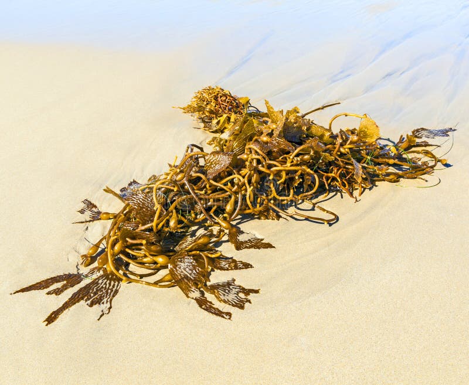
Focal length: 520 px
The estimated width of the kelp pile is 47.0 cm.
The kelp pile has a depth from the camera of 119.6 cm.
